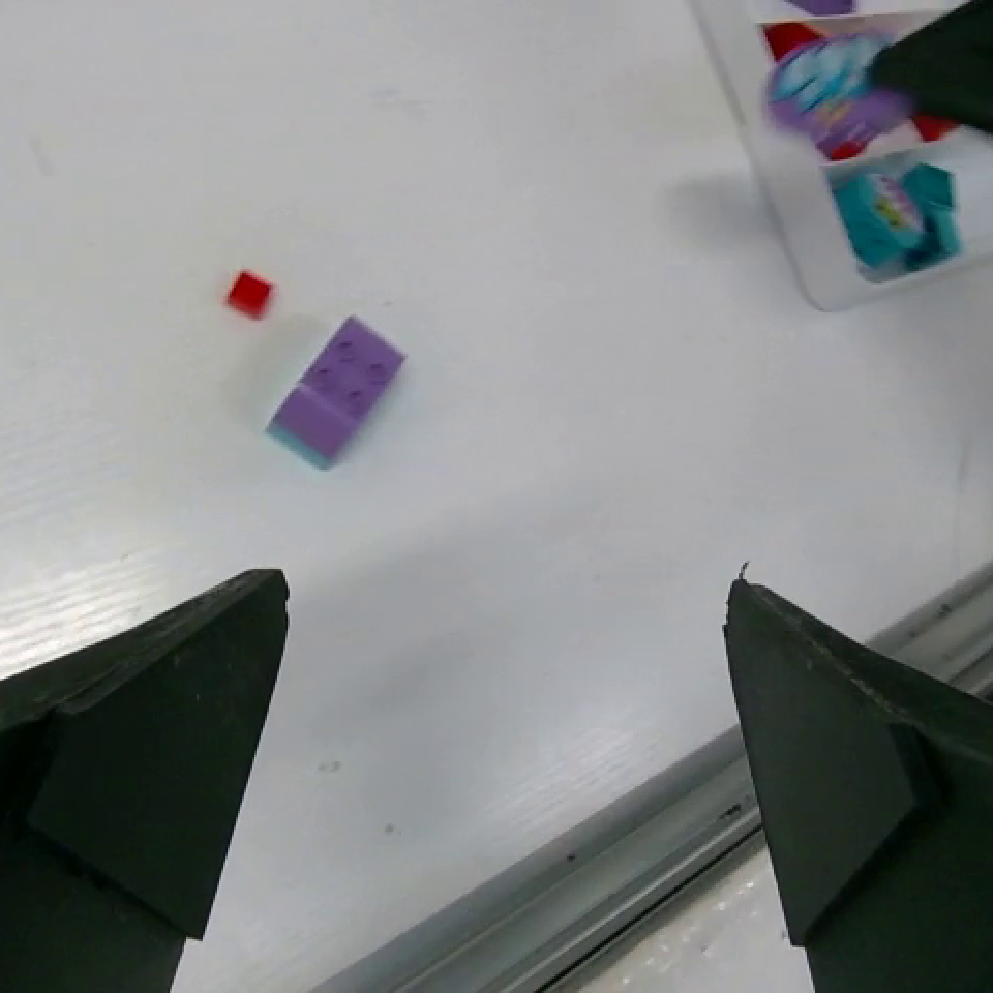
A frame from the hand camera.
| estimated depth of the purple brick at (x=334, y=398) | 350 millimeters |
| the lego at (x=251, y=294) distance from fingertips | 277 millimeters |
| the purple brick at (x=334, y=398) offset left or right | 81 millimeters to the left |
